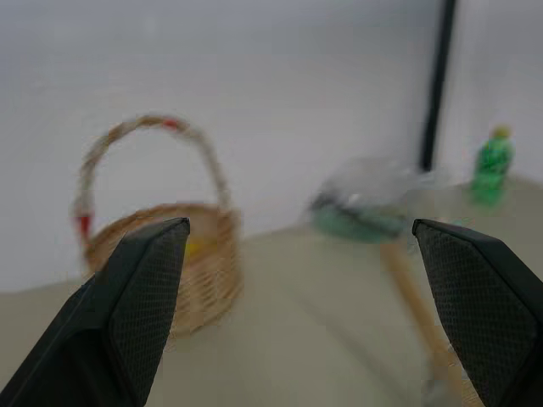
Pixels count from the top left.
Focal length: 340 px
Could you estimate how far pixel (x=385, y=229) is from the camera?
~0.543 m.
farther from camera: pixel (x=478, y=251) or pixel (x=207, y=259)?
Pixel (x=207, y=259).
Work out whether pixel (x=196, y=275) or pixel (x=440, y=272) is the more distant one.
Pixel (x=196, y=275).
